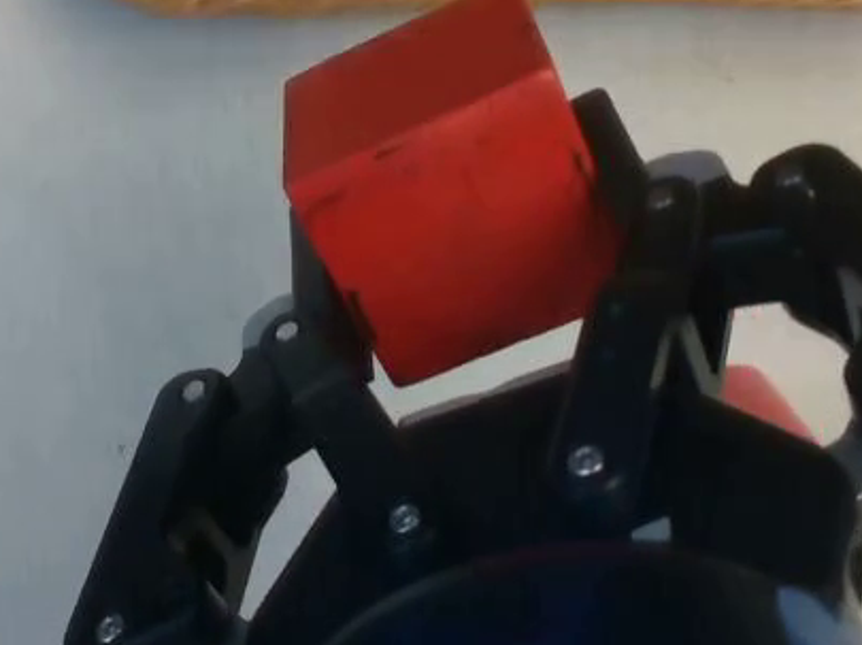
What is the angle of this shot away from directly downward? 22 degrees
